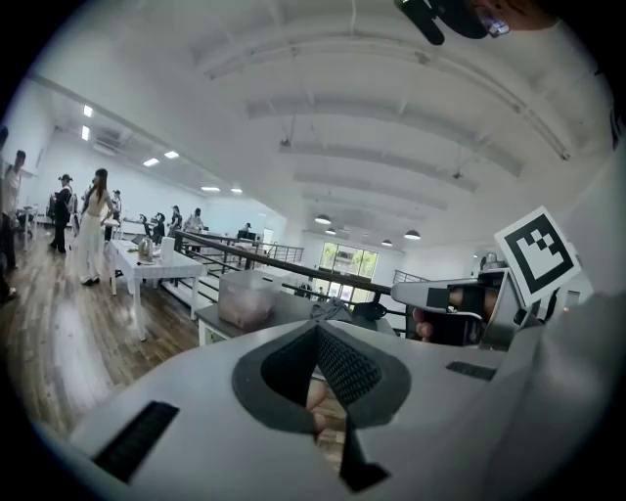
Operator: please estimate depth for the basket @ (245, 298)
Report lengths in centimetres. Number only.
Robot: 63
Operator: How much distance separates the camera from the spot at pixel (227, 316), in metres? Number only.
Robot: 0.65
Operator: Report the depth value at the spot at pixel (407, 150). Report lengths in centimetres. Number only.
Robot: 258
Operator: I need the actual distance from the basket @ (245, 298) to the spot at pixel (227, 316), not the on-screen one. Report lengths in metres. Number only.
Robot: 0.17
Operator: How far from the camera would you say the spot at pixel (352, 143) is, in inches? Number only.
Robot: 116
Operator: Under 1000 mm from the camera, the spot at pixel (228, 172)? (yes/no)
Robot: No
